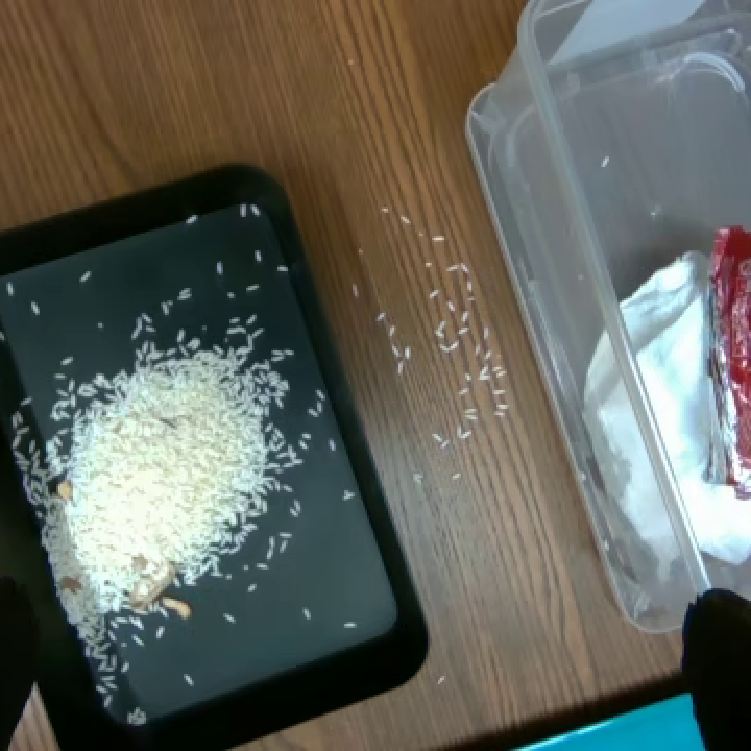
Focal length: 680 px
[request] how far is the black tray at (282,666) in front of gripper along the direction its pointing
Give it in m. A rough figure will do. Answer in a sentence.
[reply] The approach-axis offset between the TCP and the black tray at (282,666) is 0.19 m.
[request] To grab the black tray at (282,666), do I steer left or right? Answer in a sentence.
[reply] In the photo, the black tray at (282,666) is found to the left of the gripper.
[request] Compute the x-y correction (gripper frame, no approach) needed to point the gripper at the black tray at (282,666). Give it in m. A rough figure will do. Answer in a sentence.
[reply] To center the black tray at (282,666) on the tool axis, the gripper moves 0.05 m to the left and 0.23 m down.
